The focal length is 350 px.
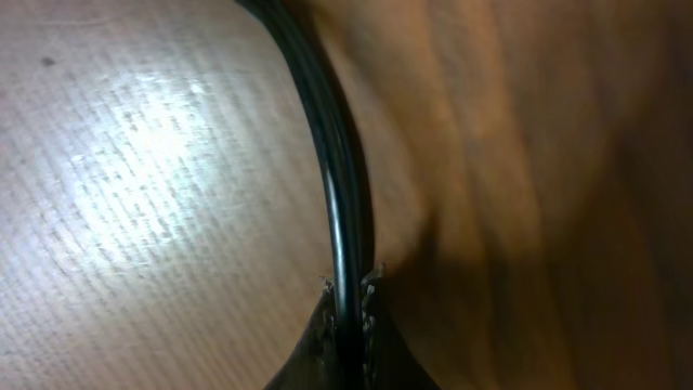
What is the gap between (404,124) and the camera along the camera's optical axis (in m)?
0.09

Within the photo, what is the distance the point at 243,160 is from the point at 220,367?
0.07 meters

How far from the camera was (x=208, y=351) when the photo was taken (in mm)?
107

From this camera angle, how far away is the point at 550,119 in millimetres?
85

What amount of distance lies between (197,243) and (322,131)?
0.157ft

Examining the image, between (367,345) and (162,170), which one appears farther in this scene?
(162,170)

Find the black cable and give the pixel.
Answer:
(341,206)

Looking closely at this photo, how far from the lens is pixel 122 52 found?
88 millimetres

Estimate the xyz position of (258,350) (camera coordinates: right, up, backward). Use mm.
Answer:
(-26, -48, -106)

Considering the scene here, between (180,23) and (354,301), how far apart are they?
0.08m

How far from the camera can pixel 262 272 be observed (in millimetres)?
100

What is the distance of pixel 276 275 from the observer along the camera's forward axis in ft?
0.33

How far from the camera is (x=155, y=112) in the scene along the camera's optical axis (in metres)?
0.09

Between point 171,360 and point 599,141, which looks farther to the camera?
point 171,360

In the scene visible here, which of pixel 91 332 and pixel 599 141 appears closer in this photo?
pixel 599 141

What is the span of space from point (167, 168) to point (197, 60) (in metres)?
0.03

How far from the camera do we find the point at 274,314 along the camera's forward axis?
0.10 metres

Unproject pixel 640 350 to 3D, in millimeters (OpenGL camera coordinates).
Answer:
(84, -44, -98)
